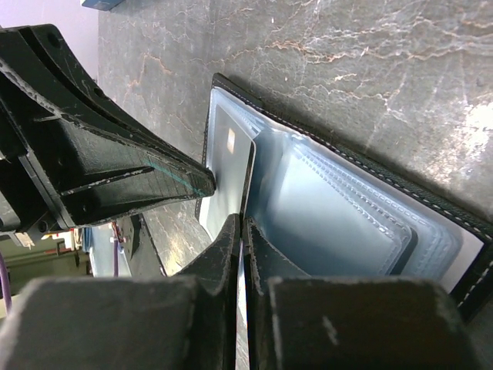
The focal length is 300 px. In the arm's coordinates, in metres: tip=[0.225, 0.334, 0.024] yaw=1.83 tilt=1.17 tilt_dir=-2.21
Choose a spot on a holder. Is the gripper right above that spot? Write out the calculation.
Holder: pixel (339, 146)
Spot straight below the gripper: (264, 218)
Offset right in the picture ~ 0.052 m
Offset up in the picture ~ 0.035 m
Picture right, in the arm's axes = (cos(yaw), sin(yaw)) = (cos(1.83), sin(1.83)) = (-0.256, 0.967)
Picture up, in the arm's axes = (-sin(yaw), cos(yaw)) = (-0.967, -0.256)
Move = offset right * picture right + offset up * picture up = 0.052 * (-0.256, 0.967) + 0.035 * (-0.967, -0.256) = (-0.047, 0.041) m
New position = tip + move = (0.225, 0.334) + (-0.047, 0.041) = (0.178, 0.375) m
Length of the move = sqrt((-0.047)**2 + 0.041**2) = 0.062 m
Lined up (within 0.02 m)? 0.062 >= 0.02, so no
